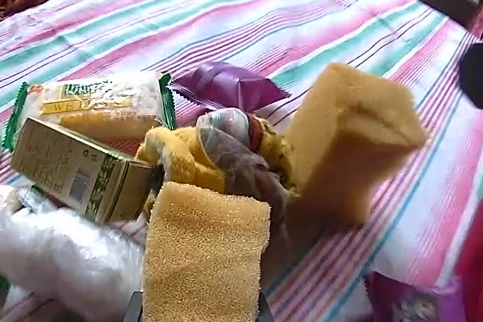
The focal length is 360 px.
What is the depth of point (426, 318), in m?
0.129
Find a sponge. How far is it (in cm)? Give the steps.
Position in the image: (206, 241)
Endpoints: (143, 290), (257, 307)
Size in the image = sqrt((257 - 143)**2 + (307 - 290)**2) = 115 px
Physical size ~ 3.4 cm
Depth = focal length * physical size / size in the image = 360 * 3.4 / 115 = 10.6 cm
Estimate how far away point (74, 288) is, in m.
0.141
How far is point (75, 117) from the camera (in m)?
0.212
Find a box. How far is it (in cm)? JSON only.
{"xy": [103, 183], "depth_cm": 15.7}
